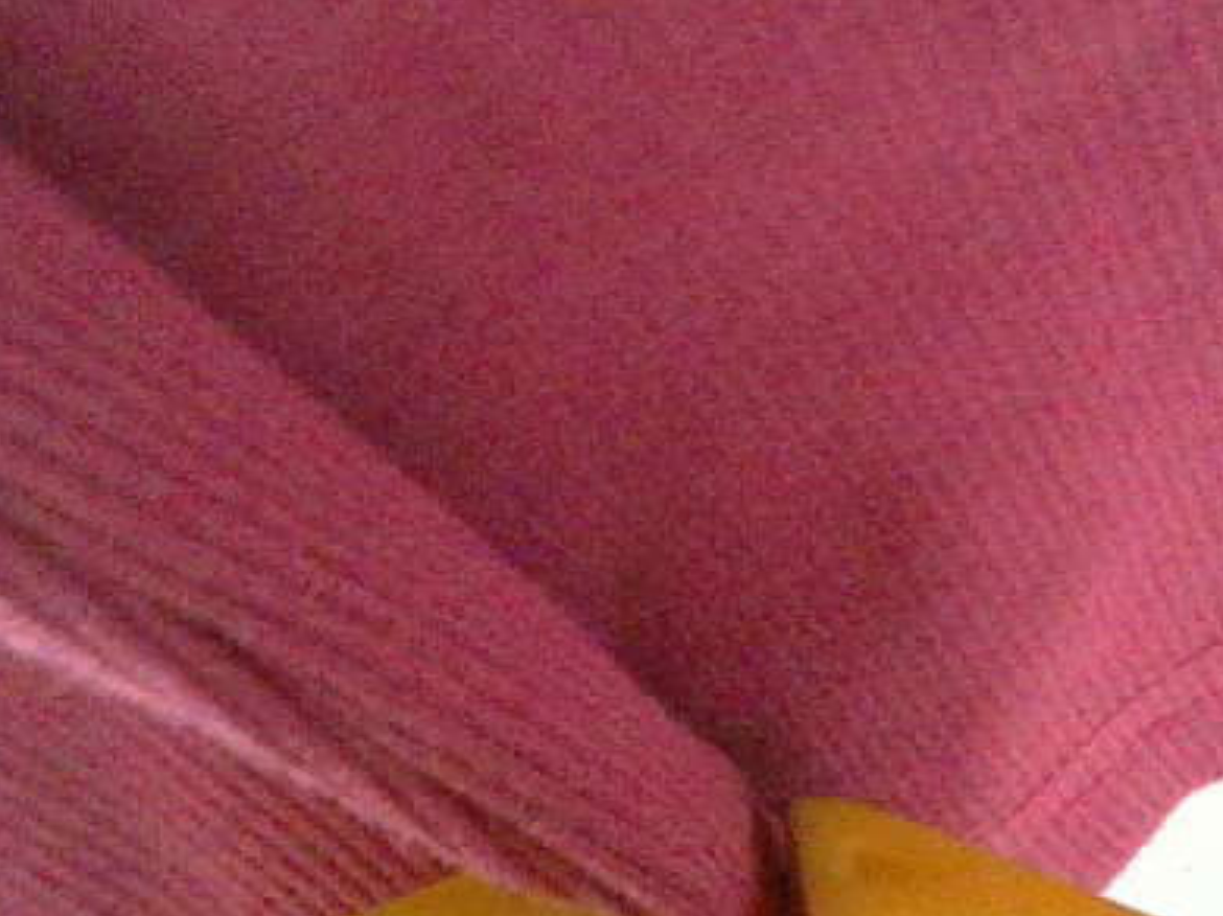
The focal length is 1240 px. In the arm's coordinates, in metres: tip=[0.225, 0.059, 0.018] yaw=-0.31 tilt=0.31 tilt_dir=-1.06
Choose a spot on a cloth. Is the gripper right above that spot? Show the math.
Cloth: pixel (556, 261)
Where the gripper would land: (745, 864)
Error right in the image ≈ -0.007 m
Error up in the image ≈ 0.046 m
Image right, in the arm's axes = (cos(yaw), sin(yaw)) = (cos(-0.31), sin(-0.31)) = (0.952, -0.305)
Image up, in the arm's axes = (-sin(yaw), cos(yaw)) = (0.305, 0.952)
Move = error right × image right + error up × image up = -0.007 × (0.952, -0.305) + 0.046 × (0.305, 0.952) = (0.007, 0.046) m
Target = tip + move = (0.225, 0.059) + (0.007, 0.046) = (0.232, 0.105) m
Distance to move = √(0.007² + 0.046²) = 0.047 m
Lined up (within 0.02 m)? 0.047 ≥ 0.02, so no
